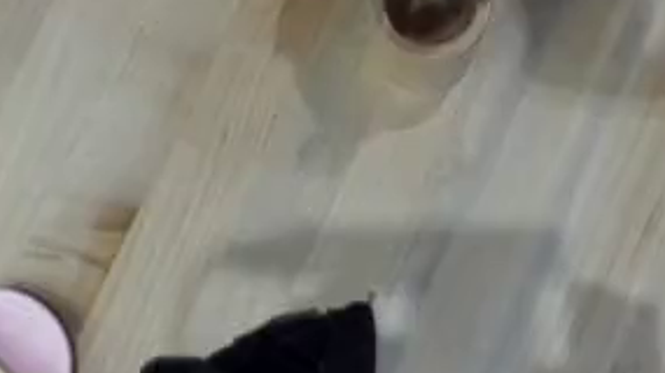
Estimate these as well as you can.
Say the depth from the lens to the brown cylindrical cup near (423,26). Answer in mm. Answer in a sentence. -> The depth of the brown cylindrical cup near (423,26) is 435 mm.
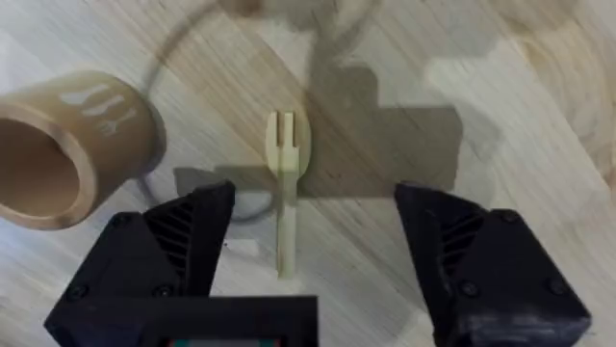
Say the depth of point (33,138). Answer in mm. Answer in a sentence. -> The depth of point (33,138) is 166 mm.
